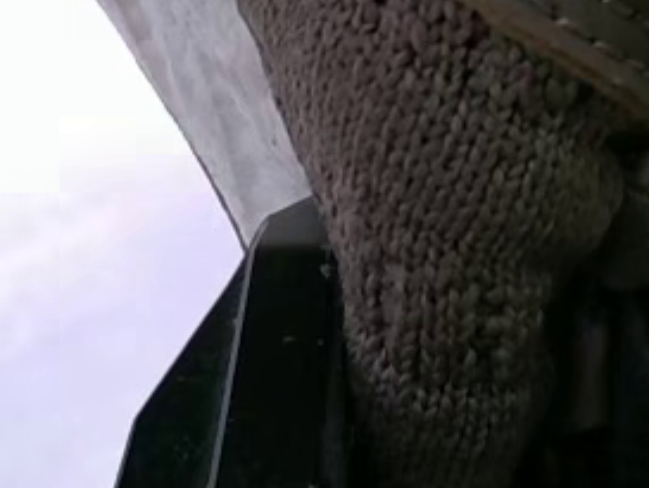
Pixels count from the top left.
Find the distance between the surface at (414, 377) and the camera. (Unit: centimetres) 6.8 centimetres
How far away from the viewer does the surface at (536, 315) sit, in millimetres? 66 millimetres
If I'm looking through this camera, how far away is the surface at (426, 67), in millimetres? 60 millimetres
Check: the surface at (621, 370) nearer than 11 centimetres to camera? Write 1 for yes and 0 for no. 1
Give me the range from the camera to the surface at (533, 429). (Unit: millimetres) 71 millimetres
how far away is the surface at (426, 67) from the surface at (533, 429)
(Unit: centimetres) 2.9 centimetres
